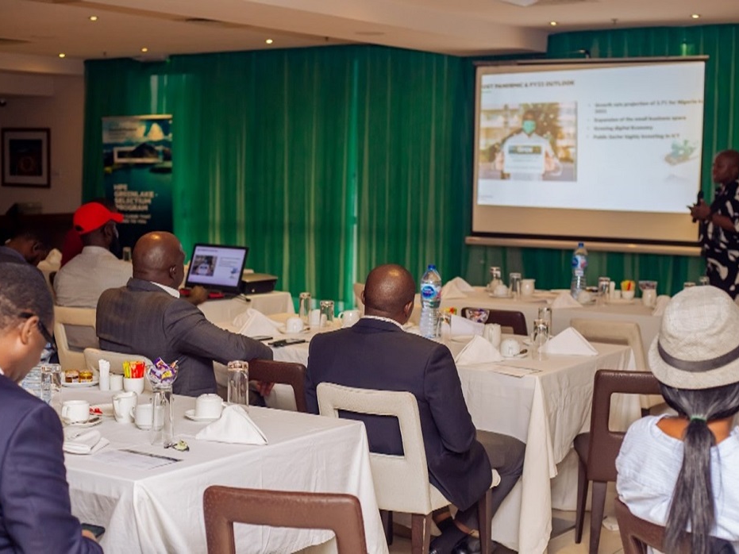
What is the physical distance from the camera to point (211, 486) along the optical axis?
2.69 m

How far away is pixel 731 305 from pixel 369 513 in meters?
1.68

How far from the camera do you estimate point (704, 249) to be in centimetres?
847

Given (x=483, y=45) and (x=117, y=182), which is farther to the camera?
(x=117, y=182)

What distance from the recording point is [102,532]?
3.15 meters

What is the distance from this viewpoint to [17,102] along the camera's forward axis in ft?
51.7

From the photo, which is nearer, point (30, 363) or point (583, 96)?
point (30, 363)

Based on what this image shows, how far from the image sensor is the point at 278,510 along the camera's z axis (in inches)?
103

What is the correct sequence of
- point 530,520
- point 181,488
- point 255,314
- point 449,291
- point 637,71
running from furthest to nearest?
1. point 637,71
2. point 449,291
3. point 255,314
4. point 530,520
5. point 181,488

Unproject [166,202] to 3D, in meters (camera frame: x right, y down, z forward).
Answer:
(-2.36, -0.86, 13.44)

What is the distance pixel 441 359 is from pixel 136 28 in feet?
24.6

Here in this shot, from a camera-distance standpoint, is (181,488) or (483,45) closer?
(181,488)

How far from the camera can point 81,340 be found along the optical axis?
5.89m

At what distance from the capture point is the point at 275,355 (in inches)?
220

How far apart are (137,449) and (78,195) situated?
39.9ft

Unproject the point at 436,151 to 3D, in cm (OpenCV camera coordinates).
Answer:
(65, -122, 1120)

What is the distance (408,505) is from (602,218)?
6.37 metres

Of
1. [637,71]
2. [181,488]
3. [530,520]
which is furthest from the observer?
[637,71]

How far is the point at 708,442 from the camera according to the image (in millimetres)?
2376

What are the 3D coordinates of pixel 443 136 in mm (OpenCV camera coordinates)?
(713, -1353, 11144)

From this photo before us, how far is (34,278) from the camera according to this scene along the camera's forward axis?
241cm

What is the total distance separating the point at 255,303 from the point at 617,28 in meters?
4.33

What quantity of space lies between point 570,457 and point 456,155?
5851 mm
